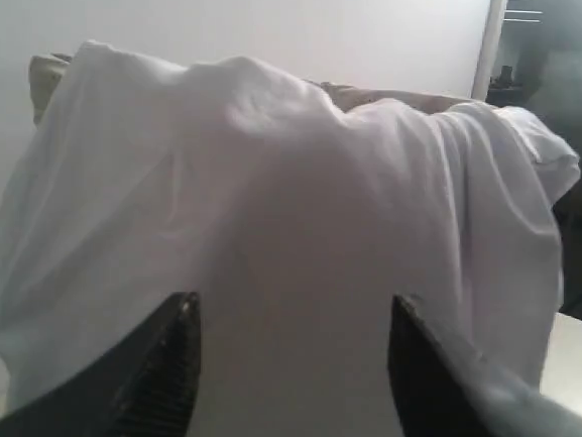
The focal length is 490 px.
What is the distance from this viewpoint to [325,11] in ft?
2.352

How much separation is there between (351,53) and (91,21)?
17.25 inches

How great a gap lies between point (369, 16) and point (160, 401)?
809 millimetres

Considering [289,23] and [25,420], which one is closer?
[25,420]

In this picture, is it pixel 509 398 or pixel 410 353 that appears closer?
pixel 509 398

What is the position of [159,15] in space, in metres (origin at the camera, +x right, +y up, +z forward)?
(-0.141, 0.219, 0.531)

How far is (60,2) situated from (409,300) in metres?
0.470

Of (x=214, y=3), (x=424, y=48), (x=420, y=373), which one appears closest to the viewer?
(x=420, y=373)

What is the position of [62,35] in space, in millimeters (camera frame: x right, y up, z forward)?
(-216, 172, 467)

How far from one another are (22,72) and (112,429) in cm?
47.8

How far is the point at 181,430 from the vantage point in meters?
0.104

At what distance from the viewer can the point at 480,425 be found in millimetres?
70

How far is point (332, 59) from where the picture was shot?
76.8cm

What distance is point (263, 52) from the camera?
659mm

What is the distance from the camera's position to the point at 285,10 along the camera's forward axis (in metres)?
0.661

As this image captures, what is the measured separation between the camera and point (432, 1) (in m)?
0.921

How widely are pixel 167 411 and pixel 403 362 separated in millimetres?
49

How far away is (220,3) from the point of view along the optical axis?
1.905 feet

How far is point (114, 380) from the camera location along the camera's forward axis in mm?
79

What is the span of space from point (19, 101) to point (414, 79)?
727 mm

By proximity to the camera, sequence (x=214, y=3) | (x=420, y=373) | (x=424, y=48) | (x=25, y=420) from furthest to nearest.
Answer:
(x=424, y=48)
(x=214, y=3)
(x=420, y=373)
(x=25, y=420)

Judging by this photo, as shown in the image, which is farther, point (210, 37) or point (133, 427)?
point (210, 37)

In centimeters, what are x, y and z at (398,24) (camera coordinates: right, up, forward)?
(19.1, 34.2, 86.7)
